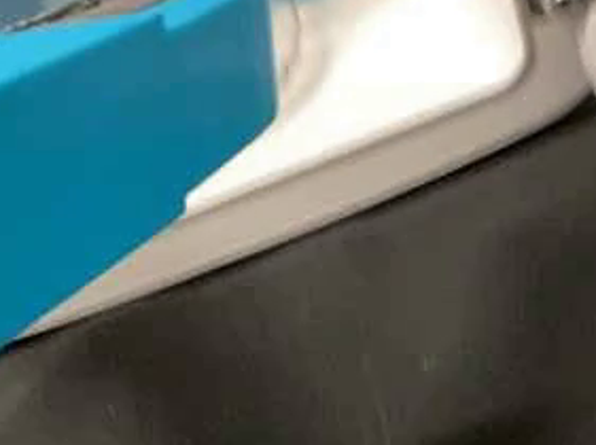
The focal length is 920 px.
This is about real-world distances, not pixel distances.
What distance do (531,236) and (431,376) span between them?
1.98 inches

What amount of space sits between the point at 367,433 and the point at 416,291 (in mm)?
43

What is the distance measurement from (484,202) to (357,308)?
4.9cm

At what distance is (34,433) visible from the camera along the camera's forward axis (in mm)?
261

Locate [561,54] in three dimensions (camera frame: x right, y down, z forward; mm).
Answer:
(75, -48, 258)

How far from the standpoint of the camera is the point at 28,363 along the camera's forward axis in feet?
0.92

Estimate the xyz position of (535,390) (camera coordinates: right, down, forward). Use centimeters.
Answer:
(5.6, 4.0, 22.2)

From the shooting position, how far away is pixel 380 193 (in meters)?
0.28

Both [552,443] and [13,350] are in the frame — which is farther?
[13,350]

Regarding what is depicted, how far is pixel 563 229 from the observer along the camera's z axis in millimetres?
252

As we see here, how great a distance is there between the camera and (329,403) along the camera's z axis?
237mm

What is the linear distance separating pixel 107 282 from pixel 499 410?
0.12m

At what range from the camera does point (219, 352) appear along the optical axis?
10.22 inches

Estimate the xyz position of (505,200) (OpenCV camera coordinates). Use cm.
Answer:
(6.0, -0.6, 26.5)

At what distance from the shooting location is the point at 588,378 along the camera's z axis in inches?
8.66

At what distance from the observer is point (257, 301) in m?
0.27

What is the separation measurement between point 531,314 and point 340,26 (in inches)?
4.72

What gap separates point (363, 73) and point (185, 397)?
0.361ft

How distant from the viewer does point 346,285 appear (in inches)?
10.32

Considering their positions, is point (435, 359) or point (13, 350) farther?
point (13, 350)
